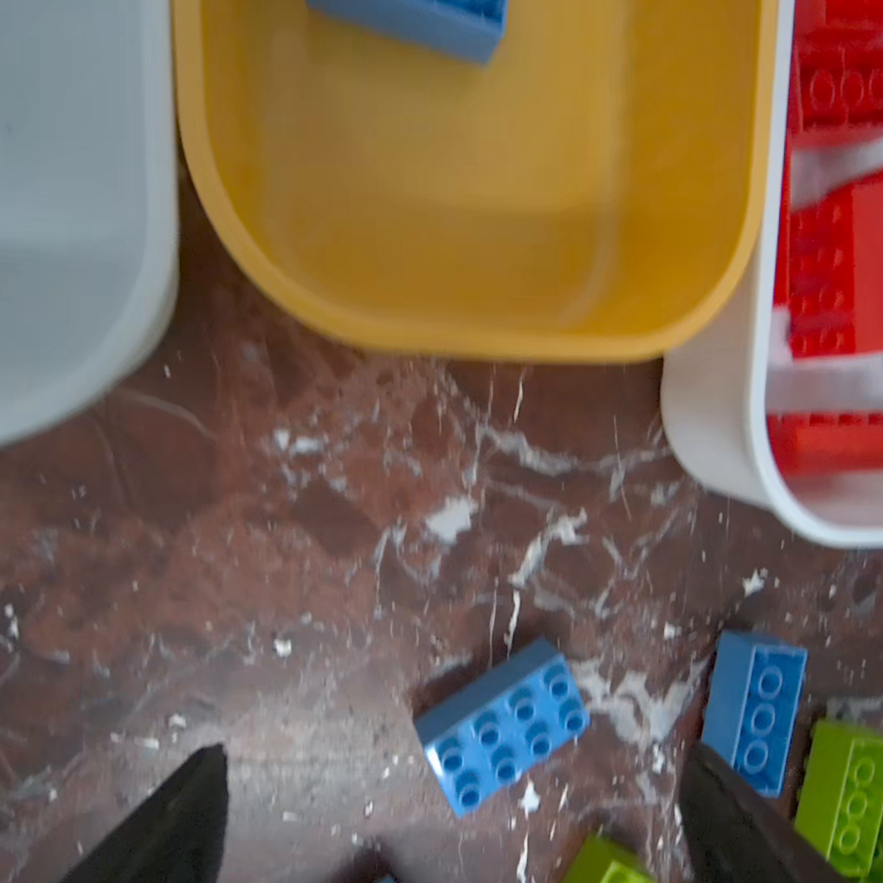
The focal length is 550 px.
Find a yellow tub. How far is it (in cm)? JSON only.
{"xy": [522, 205], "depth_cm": 21.0}
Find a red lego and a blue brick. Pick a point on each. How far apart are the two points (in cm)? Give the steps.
Red lego: pixel (819, 442), depth ≈ 22.5 cm
Blue brick: pixel (516, 715), depth ≈ 20.8 cm
Difference across the image ≈ 16.0 cm
Depth difference = 22.5 − 20.8 = 1.7 cm
Distance = √(difference across the image² + depth difference²) = √(16.0² + 1.7²) = 16.1 cm
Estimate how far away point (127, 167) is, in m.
0.172
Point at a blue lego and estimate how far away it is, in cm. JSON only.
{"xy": [452, 20], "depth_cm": 17.6}
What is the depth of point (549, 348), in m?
0.152
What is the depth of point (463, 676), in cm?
22.6
